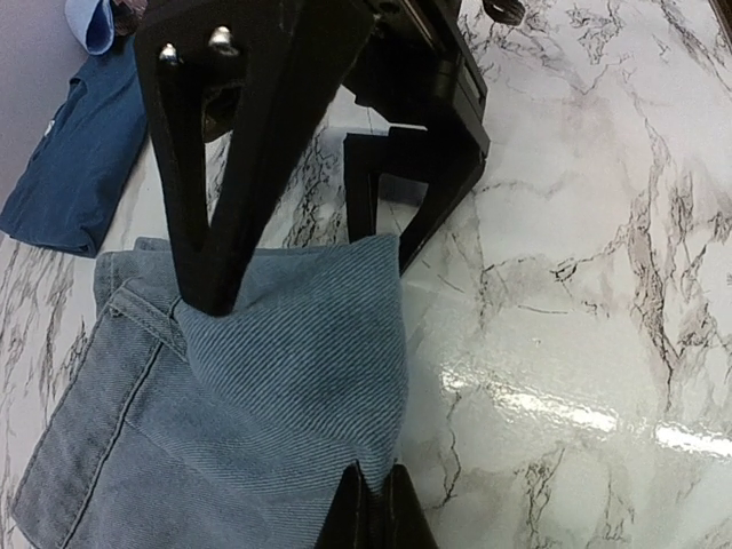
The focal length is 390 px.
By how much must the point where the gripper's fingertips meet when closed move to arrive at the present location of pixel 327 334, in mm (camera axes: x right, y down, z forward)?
(-15, -37, 27)

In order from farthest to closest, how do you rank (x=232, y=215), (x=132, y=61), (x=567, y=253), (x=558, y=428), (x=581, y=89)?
(x=132, y=61), (x=581, y=89), (x=567, y=253), (x=558, y=428), (x=232, y=215)

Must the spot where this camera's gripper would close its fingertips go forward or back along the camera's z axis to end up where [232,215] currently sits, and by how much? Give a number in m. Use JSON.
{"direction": "back", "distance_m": 0.018}

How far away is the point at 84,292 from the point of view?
0.242 metres

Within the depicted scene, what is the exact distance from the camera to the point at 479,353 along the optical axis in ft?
0.526

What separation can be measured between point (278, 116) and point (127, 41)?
456 millimetres

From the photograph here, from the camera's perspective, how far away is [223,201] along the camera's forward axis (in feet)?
0.248

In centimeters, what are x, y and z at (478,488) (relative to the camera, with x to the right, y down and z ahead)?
(4.4, 8.7, 14.2)

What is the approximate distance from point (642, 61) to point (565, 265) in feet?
0.547

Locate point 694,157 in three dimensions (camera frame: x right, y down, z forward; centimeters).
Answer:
(18.1, -7.0, 15.7)

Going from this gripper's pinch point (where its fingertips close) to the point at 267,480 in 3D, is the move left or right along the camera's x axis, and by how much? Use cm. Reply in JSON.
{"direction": "left", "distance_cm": 4.2}

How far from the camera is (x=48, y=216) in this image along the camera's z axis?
0.263 m

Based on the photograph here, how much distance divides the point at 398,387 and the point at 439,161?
0.100m

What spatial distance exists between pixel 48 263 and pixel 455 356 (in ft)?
1.181

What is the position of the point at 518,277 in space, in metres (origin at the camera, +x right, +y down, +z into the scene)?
(0.066, -0.002, 0.166)

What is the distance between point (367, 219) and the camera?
0.587 feet

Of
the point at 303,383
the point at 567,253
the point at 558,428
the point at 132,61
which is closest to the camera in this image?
the point at 303,383

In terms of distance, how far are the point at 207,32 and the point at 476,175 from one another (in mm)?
125

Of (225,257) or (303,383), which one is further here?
(303,383)

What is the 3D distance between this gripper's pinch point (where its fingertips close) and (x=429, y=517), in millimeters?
73

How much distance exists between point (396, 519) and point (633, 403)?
0.419 feet

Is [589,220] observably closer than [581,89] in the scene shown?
Yes

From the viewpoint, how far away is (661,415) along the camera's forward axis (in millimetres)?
129

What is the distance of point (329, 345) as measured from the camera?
11.9cm

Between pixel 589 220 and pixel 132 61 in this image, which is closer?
pixel 589 220

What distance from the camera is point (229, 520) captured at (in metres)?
0.145

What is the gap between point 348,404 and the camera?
4.50 inches
